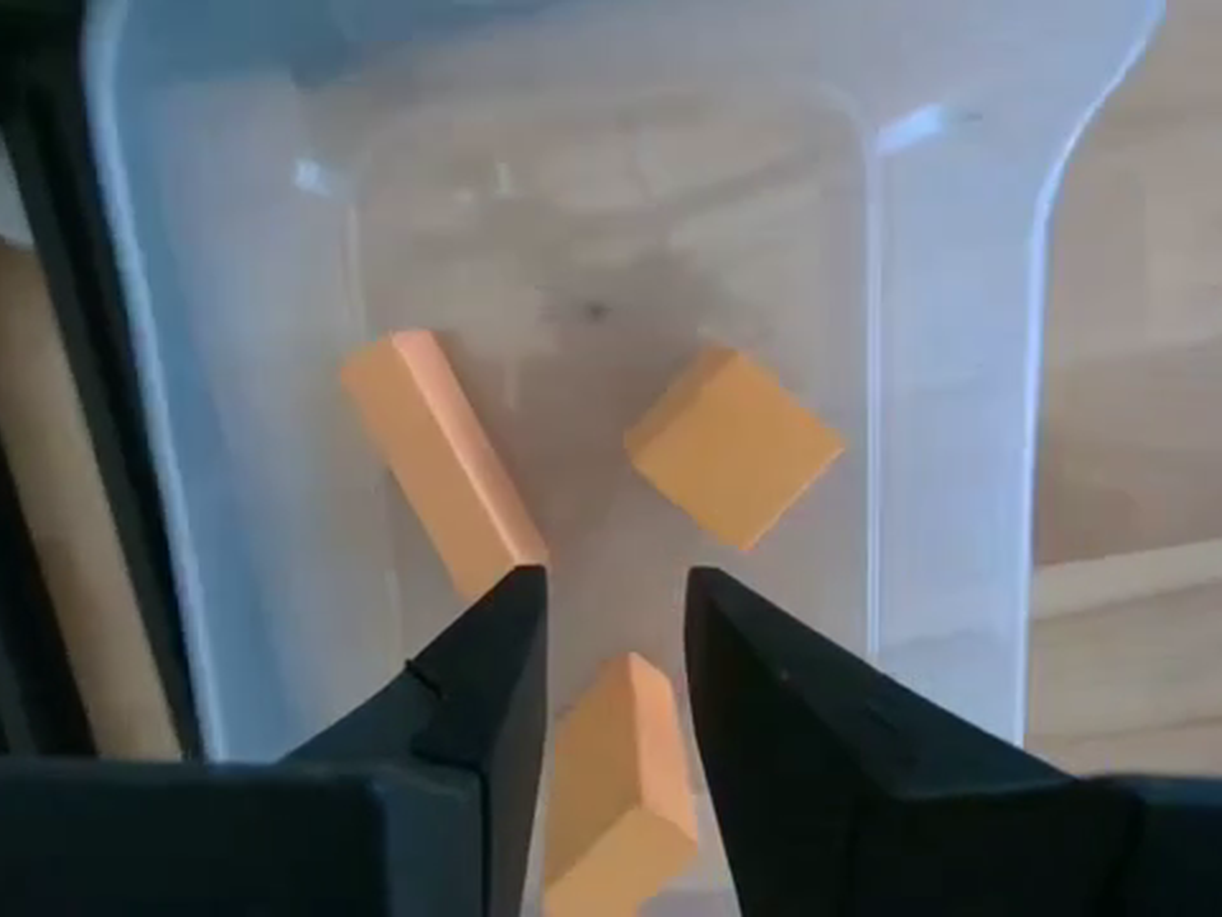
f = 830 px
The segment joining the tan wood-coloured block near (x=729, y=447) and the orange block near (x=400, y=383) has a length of 0.071 meters.
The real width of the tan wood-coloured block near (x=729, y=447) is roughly 0.034 meters.
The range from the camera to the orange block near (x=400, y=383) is 0.177 meters.
